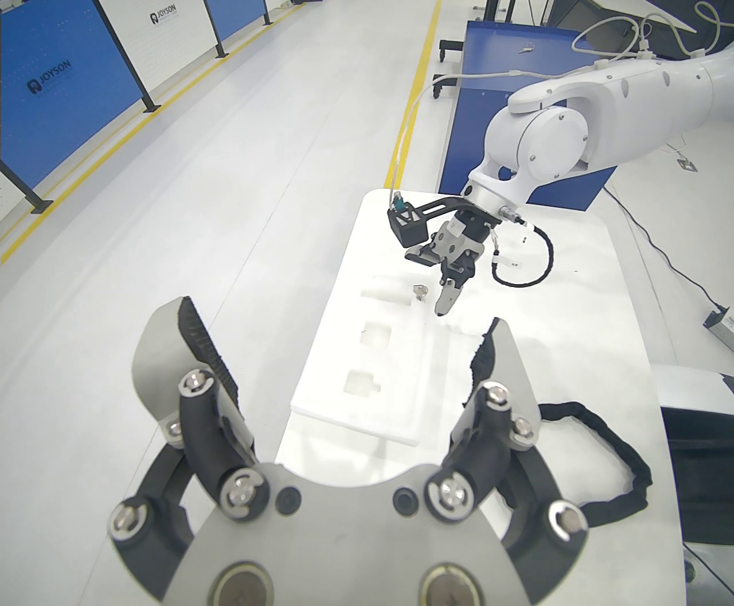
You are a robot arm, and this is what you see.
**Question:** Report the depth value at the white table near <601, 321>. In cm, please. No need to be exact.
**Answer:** About 50 cm

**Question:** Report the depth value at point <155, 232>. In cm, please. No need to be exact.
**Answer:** About 161 cm

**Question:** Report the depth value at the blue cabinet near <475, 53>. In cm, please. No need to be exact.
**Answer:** About 71 cm

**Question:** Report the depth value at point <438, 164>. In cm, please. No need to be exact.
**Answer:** About 177 cm

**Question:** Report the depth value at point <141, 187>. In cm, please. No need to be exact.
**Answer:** About 188 cm

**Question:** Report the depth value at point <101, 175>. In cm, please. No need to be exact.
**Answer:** About 202 cm

